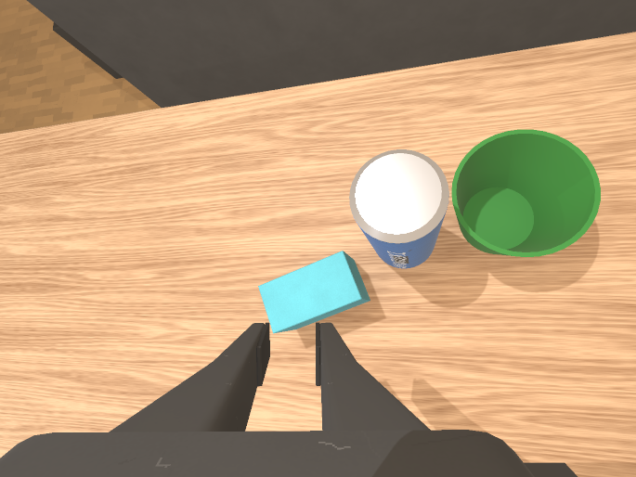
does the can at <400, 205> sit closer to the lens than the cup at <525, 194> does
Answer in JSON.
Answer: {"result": true}
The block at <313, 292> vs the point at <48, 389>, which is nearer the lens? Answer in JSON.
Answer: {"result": "block at <313, 292>"}
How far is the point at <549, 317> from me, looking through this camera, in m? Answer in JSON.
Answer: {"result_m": 0.279}
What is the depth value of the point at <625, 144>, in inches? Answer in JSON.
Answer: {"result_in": 11.3}
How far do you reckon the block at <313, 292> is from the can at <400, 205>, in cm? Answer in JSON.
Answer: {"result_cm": 11.1}
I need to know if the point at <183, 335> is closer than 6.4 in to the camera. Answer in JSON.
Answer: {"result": false}
